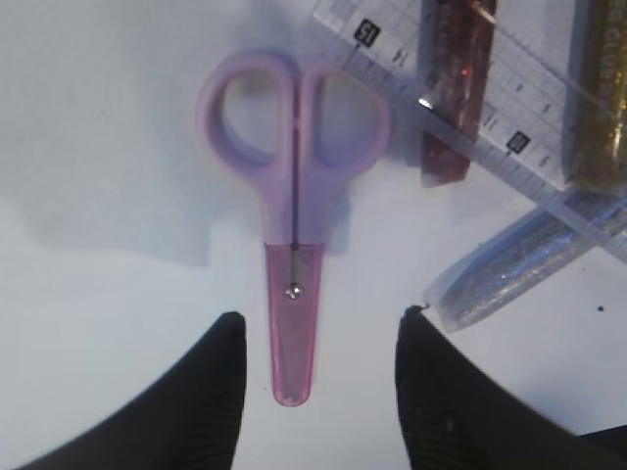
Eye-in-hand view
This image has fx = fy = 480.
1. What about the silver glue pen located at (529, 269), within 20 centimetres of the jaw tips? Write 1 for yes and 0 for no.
1
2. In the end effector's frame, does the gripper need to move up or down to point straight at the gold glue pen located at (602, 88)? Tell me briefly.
Move up.
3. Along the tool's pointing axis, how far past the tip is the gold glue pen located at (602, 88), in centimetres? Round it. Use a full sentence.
The along-axis distance from the fingertips to the gold glue pen located at (602, 88) works out to 3 centimetres.
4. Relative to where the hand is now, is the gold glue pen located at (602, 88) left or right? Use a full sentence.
To center on the gold glue pen located at (602, 88), the arm must translate right.
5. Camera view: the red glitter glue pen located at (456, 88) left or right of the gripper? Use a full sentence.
The red glitter glue pen located at (456, 88) is positioned to the gripper's right.
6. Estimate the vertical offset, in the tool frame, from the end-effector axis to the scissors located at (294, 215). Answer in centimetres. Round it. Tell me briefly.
You'd move 2 centimetres up.
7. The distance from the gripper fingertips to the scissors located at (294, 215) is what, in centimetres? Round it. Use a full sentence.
The gap between the jaw tips and the scissors located at (294, 215) is about 4 centimetres.
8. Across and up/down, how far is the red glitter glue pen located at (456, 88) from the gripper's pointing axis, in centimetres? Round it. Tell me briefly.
It's 3 centimetres right and 6 centimetres up.
